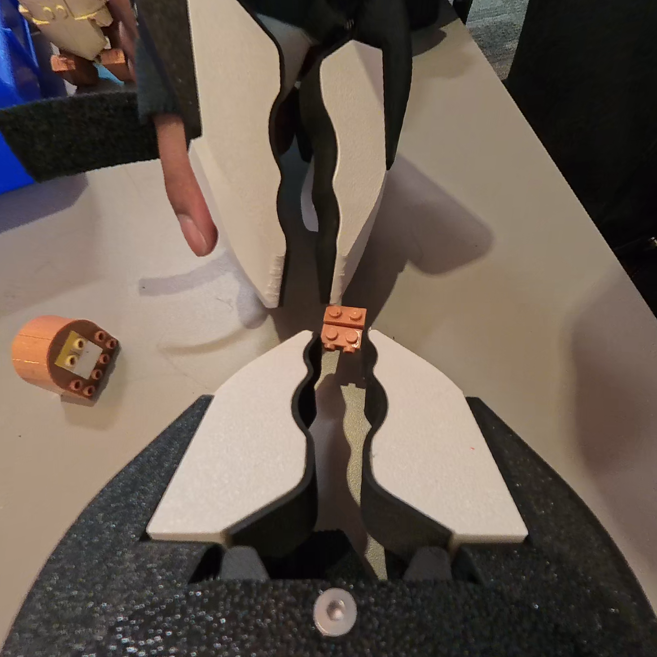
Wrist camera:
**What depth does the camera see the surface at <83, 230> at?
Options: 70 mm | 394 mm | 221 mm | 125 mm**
221 mm

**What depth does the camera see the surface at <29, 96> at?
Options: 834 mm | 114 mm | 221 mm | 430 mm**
221 mm

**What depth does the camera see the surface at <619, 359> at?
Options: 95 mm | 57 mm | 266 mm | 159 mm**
159 mm

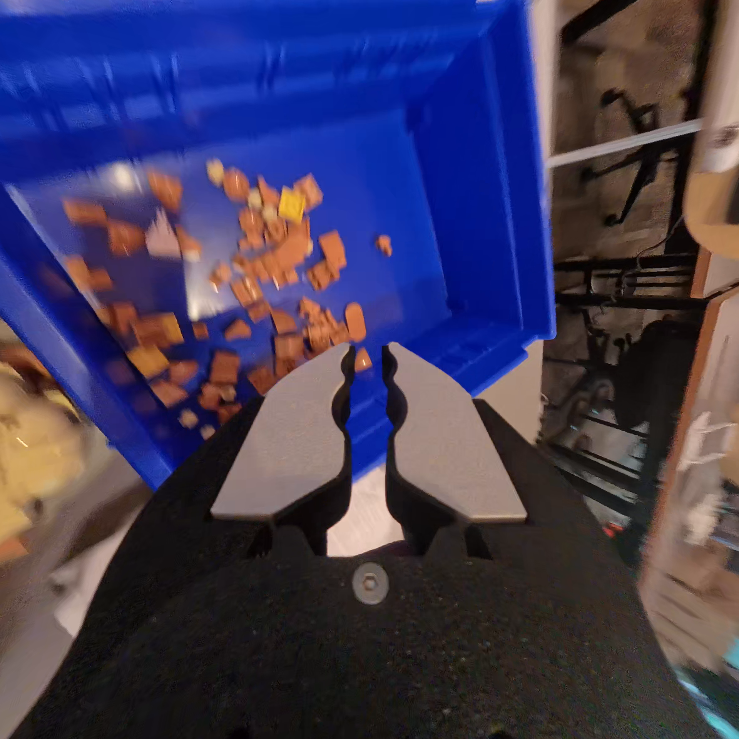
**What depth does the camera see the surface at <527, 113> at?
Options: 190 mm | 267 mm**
190 mm

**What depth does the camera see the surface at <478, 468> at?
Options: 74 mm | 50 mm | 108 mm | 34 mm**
74 mm

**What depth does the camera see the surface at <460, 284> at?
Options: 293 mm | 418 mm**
293 mm

